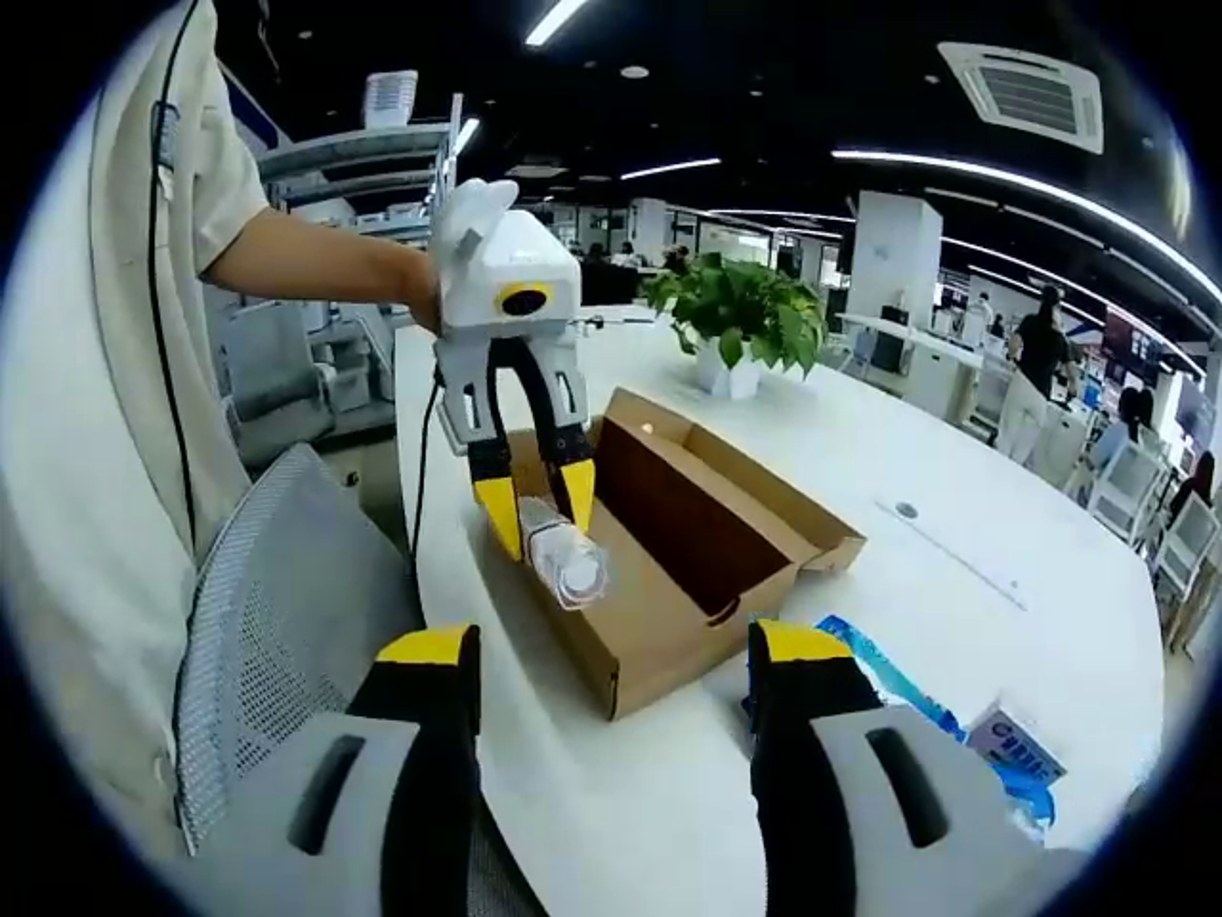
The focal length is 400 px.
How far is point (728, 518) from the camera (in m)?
0.32
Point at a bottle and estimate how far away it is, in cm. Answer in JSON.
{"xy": [568, 554], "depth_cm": 17.8}
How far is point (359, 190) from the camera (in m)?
2.54
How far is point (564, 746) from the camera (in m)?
0.22
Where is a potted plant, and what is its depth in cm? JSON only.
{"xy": [736, 310], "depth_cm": 68.6}
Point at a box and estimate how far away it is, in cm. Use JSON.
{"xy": [697, 545], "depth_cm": 35.4}
